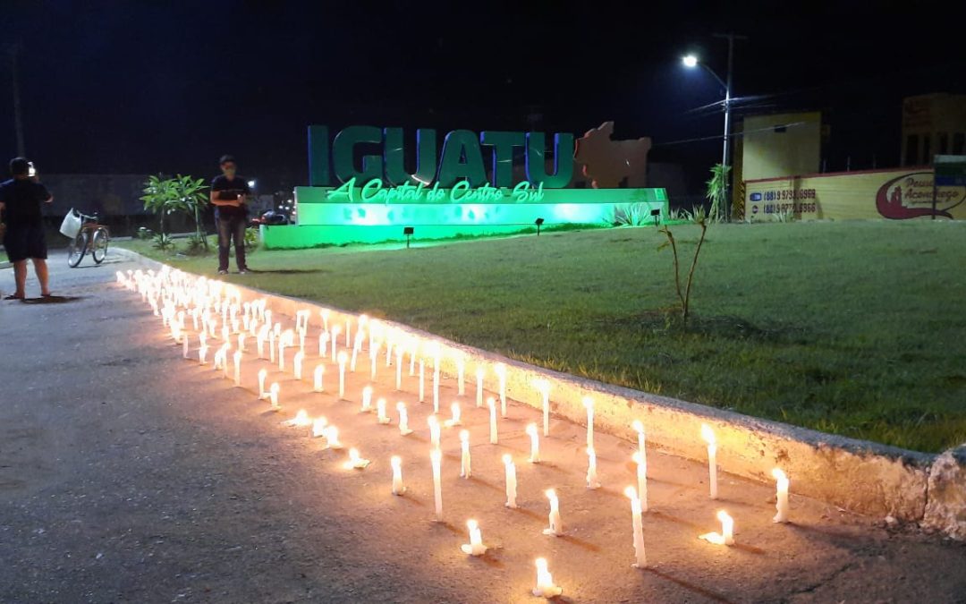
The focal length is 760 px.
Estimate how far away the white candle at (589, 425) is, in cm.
414.8
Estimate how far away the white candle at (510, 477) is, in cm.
336.5
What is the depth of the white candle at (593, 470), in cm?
359.4
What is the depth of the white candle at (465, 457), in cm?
377.9
